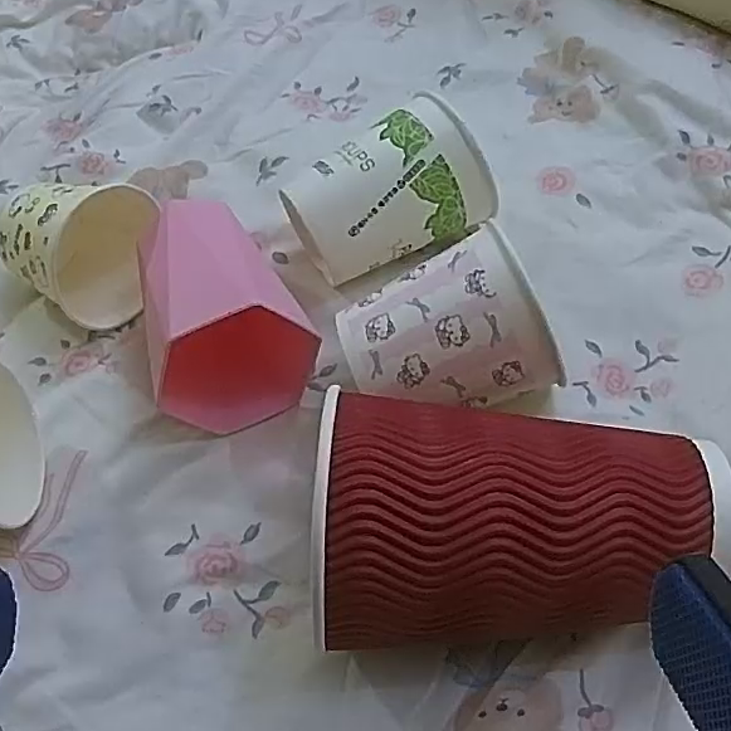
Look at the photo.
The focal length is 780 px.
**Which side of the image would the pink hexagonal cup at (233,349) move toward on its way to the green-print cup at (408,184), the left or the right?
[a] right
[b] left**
a

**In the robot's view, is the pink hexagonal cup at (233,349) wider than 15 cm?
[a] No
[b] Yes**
a

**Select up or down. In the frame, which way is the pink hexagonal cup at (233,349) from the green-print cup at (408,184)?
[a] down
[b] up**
a

